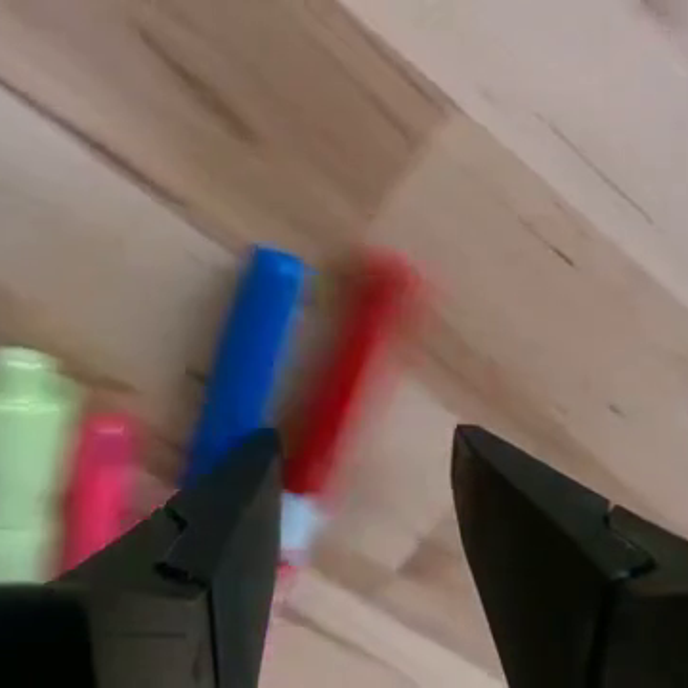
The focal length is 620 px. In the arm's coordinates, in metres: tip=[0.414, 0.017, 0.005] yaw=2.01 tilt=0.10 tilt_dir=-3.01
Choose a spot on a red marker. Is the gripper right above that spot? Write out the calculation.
Red marker: pixel (102, 471)
Going straight down, the gripper lands at: (363, 420)
Gap right in the picture ≈ -0.049 m
Gap up in the picture ≈ -0.007 m
Picture right, in the arm's axes = (cos(yaw), sin(yaw)) = (cos(2.01), sin(2.01)) = (-0.425, 0.905)
Picture up, in the arm's axes = (-sin(yaw), cos(yaw)) = (-0.905, -0.425)
Move = gap right × picture right + gap up × picture up = -0.049 × (-0.425, 0.905) + (-0.007) × (-0.905, -0.425) = (0.027, -0.041) m
Goal = tip + move = (0.414, 0.017) + (0.027, -0.041) = (0.441, -0.024) m
Distance to move = √(0.027² + (-0.041)²) = 0.049 m
Lined up (within 0.02 m)? 0.049 ≥ 0.02, so no
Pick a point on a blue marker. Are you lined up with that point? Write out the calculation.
Blue marker: pixel (251, 354)
Going straight down, the gripper lands at: (363, 420)
Gap right in the picture ≈ -0.021 m
Gap up in the picture ≈ 0.016 m
Picture right, in the arm's axes = (cos(yaw), sin(yaw)) = (cos(2.01), sin(2.01)) = (-0.425, 0.905)
Picture up, in the arm's axes = (-sin(yaw), cos(yaw)) = (-0.905, -0.425)
Move = gap right × picture right + gap up × picture up = -0.021 × (-0.425, 0.905) + 0.016 × (-0.905, -0.425) = (-0.006, -0.026) m
Goal = tip + move = (0.414, 0.017) + (-0.006, -0.026) = (0.408, -0.009) m
Distance to move = √((-0.006)² + (-0.026)²) = 0.027 m
Lined up (within 0.02 m)? 0.027 ≥ 0.02, so no
